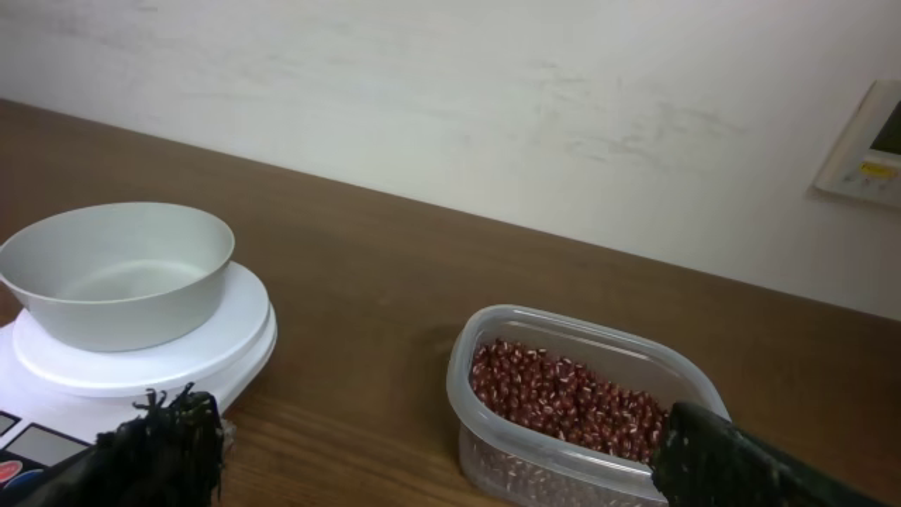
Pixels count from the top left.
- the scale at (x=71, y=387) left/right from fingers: Left by 8.0 in
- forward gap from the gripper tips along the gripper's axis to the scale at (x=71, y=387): 4.7 in
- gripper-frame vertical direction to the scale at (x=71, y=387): Down
